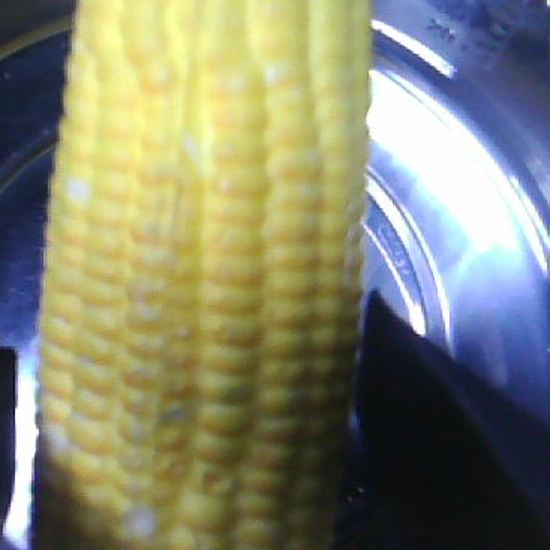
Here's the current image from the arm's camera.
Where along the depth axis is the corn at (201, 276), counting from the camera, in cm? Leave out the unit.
9.0
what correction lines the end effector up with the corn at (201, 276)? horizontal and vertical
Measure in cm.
right 0.1 and up 2.7
